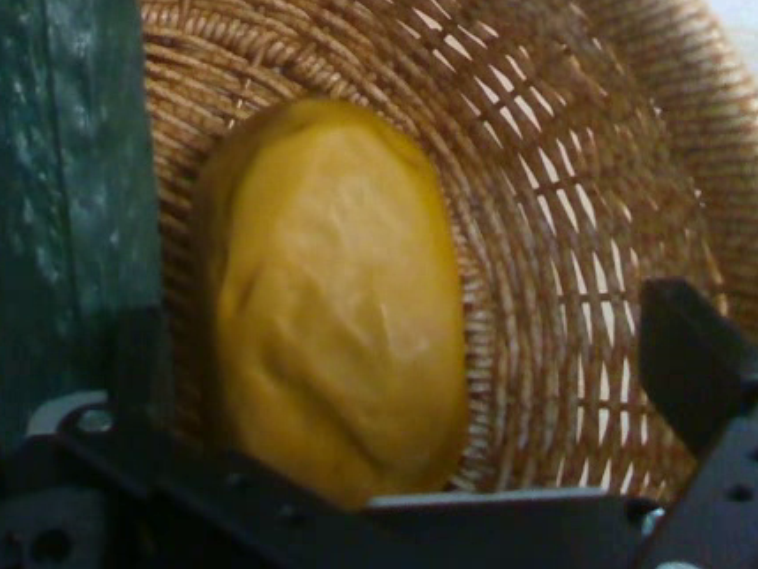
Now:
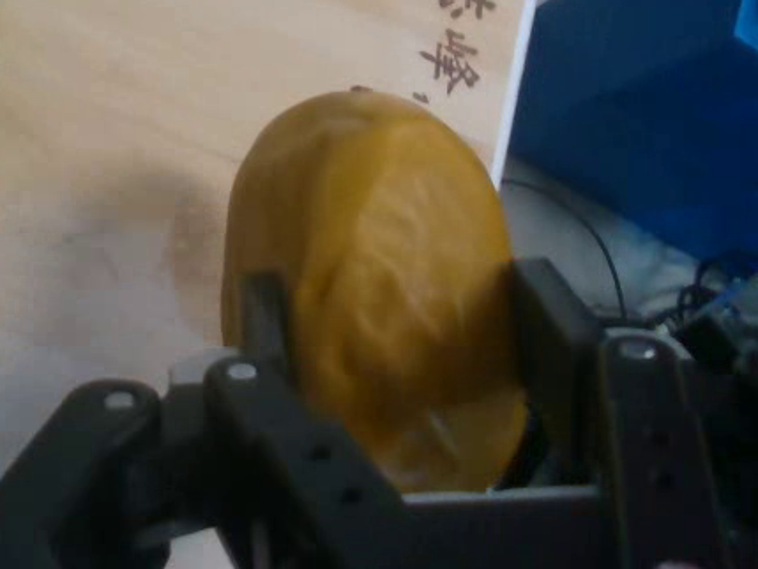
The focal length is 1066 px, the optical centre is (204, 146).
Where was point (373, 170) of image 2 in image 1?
moved
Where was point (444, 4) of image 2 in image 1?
out of view
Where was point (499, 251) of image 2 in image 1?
moved
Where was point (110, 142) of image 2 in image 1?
out of view
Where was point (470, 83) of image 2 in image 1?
out of view
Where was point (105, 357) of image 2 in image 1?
out of view
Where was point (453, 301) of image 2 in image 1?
moved
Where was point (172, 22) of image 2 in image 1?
out of view
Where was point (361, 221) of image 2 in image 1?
moved
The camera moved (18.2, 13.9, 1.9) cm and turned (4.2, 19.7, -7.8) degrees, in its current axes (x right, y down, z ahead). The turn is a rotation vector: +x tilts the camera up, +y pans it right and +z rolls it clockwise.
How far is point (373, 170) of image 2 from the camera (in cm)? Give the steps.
In image 1: it moved, so can't triangulate
Estimated depth ≈ 17.8 cm
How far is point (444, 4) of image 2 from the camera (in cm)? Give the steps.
In image 1: out of view, so can't triangulate
Estimated depth ≈ 33.1 cm
